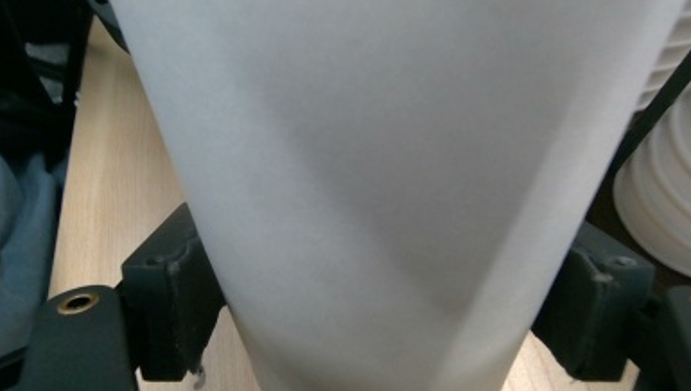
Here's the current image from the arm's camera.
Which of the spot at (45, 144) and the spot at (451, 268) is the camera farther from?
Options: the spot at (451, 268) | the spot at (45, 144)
the spot at (45, 144)
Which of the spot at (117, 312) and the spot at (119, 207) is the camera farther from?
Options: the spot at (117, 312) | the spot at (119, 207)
the spot at (119, 207)
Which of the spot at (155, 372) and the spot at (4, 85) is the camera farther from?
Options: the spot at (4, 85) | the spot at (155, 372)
the spot at (4, 85)
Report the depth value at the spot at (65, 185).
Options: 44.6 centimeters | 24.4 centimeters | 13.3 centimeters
24.4 centimeters
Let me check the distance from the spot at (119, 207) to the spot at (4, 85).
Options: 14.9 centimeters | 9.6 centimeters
14.9 centimeters
